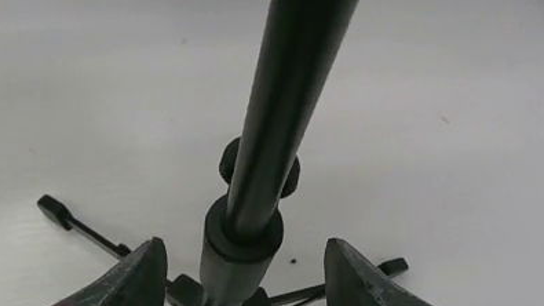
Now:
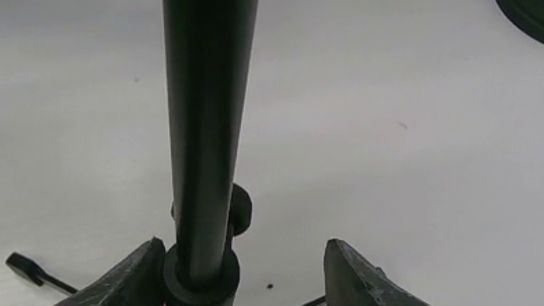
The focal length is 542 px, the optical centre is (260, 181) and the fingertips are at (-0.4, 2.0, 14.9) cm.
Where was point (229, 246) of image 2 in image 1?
[277, 207]
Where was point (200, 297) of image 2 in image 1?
[241, 251]
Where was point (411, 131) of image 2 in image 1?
[452, 126]
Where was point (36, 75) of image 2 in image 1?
[84, 25]
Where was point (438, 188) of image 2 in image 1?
[473, 186]
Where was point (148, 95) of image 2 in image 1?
[194, 60]
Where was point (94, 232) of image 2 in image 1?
[126, 185]
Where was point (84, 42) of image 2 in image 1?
out of view
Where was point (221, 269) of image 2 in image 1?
[266, 227]
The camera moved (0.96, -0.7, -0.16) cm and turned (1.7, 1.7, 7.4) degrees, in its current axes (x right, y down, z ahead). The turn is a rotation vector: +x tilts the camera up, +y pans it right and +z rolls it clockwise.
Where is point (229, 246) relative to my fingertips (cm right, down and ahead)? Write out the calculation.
Same point in image 1: (277, 207)
Lens distortion: small
Without the rotation = (277, 207) rotated by (-1.7, -1.7, -7.4) degrees = (265, 222)
Parallax in x = 265 - 229 = 36 px
Pixels from centre = 265 - 260 = 5 px
Depth = (focal length × move right - pixels from centre × move ahead) / parallax = (542 × 0.96 - 5 × (-0.16)) / 36 = (520.32 - (-0.8)) / 36 = 521.12 / 36 = 14.5 cm
Right of the camera = (x - centre x) × depth / focal length = (229 - 260) × 14.5 / 542 = -0.8 cm
Down from the camera = (y - centre y) × depth / focal length = (246 - 181) × 14.5 / 542 = 1.7 cm
Offset = (right, down, depth) - fingertips = (-0.8, 1.7, 14.5) - (-0.4, 2.0, 14.9) = (-0.4, -0.3, -0.4) cm
Between the fingers? yes
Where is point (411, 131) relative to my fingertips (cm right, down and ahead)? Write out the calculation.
Same point in image 1: (452, 126)
Lens distortion: small
Without the rotation = (452, 126) rotated by (-1.7, -1.7, -7.4) degrees = (426, 120)
Parallax in x = 426 - 411 = 15 px
Pixels from centre = 426 - 260 = 166 px
Depth = (focal length × move right - pixels from centre × move ahead) / parallax = (542 × 0.96 - 166 × (-0.16)) / 15 = (520.32 - (-26.56)) / 15 = 546.88 / 15 = 36.5 cm
Right of the camera = (x - centre x) × depth / focal length = (411 - 260) × 36.5 / 542 = 10.2 cm
Down from the camera = (y - centre y) × depth / focal length = (131 - 181) × 36.5 / 542 = -3.4 cm
Offset = (right, down, depth) - fingertips = (10.2, -3.4, 36.5) - (-0.4, 2.0, 14.9) = (10.6, -5.4, 21.6) cm
Between the fingers? no
